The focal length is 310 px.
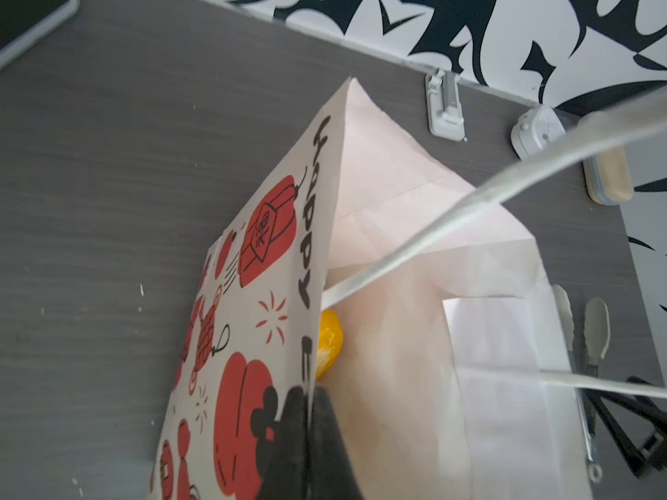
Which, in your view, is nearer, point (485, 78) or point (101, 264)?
point (101, 264)

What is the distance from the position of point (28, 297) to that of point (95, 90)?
0.216 m

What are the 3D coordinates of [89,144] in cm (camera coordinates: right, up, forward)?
(-26.4, 10.7, 30.2)

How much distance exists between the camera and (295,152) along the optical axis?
0.145 m

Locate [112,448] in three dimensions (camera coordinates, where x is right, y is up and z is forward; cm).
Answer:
(-20.3, -17.0, 27.2)

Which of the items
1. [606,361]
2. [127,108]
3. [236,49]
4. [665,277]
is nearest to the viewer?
[127,108]

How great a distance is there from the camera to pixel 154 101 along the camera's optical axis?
33.7 cm

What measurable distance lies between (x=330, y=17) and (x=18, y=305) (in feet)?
1.719

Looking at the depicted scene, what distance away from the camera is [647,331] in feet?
2.068

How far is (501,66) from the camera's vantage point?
0.580 meters

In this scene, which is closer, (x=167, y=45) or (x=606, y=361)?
(x=167, y=45)

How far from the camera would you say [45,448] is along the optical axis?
0.826ft

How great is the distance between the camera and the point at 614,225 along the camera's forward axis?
0.660m

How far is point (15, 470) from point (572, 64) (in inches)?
36.48

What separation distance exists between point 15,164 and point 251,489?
369 mm

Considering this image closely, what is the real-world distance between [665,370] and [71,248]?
990mm

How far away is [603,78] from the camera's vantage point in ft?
2.066

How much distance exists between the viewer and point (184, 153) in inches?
13.46

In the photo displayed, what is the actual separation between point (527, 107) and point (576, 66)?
3.77 inches

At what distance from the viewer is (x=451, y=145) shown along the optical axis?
522 millimetres

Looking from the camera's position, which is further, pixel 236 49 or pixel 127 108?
pixel 236 49

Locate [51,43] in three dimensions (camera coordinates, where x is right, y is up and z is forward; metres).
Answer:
(-0.314, 0.215, 0.301)

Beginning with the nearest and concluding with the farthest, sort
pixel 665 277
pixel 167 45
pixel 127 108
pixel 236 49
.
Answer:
1. pixel 127 108
2. pixel 167 45
3. pixel 236 49
4. pixel 665 277
